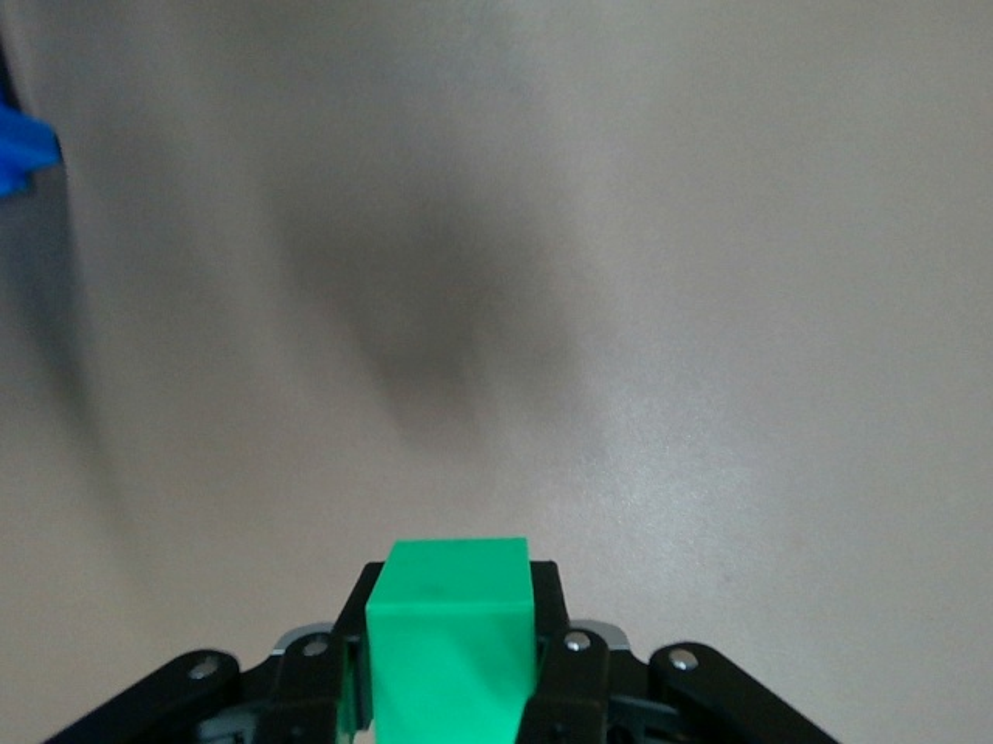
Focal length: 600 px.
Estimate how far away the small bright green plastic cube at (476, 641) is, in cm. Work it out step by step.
Actual size ≈ 3.3 cm
Edges: (370, 644), (535, 640)
Size in pixels = √((535 − 370)² + (644 − 640)²) = 165 px
Distance from the camera = focal length × actual size ÷ size in pixels = 600 × 3.3 ÷ 165 = 12.0 cm
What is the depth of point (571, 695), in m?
0.095
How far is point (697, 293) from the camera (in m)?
0.263
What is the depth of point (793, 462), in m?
0.265
